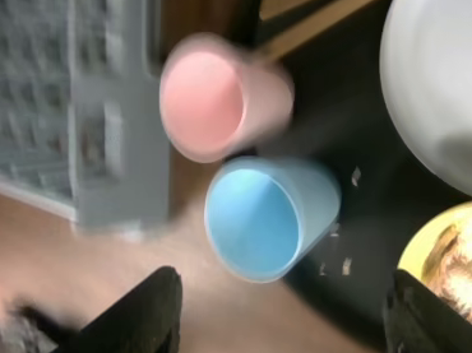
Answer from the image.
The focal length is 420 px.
<question>Please report the distance between the fingertips and the pink cup.</question>
<answer>About 242 millimetres.</answer>
